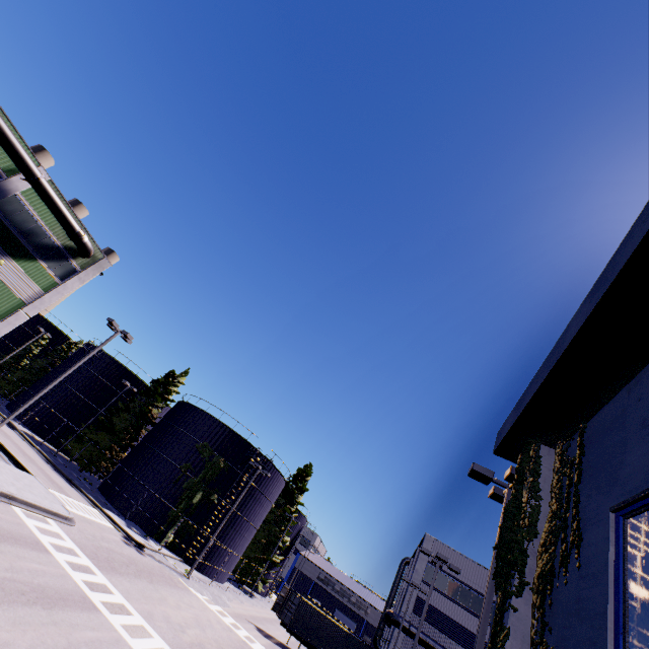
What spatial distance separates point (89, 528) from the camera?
840 inches

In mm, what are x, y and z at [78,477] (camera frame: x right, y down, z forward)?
(-25813, 16020, 34062)

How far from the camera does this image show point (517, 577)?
6.39 metres

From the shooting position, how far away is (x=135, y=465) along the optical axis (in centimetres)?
3556

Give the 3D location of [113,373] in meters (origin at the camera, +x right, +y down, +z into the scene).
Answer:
(-29.95, 6.97, 45.97)

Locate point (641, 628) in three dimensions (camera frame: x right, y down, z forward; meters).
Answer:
(3.78, 3.63, 3.88)

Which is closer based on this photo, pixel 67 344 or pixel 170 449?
pixel 170 449

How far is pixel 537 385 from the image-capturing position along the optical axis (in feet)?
23.4

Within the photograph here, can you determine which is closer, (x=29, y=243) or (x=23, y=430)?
(x=29, y=243)

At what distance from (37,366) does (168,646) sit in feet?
174

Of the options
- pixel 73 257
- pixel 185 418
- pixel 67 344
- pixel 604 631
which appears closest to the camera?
pixel 604 631

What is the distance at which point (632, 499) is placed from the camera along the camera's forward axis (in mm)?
4652

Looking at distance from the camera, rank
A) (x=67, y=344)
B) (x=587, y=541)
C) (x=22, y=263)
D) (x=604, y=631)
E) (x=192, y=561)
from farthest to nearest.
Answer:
(x=67, y=344) → (x=192, y=561) → (x=22, y=263) → (x=587, y=541) → (x=604, y=631)

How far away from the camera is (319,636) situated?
30.7 m

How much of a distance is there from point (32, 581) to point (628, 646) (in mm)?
16666

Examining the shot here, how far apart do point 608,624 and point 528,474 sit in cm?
352

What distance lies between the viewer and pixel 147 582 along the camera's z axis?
19.7 metres

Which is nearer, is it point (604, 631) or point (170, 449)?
point (604, 631)

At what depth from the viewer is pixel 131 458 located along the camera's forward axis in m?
36.9

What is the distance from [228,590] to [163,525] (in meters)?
10.9

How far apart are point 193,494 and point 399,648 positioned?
79.4 feet

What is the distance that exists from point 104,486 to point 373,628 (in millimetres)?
62903

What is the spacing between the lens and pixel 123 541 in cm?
2430
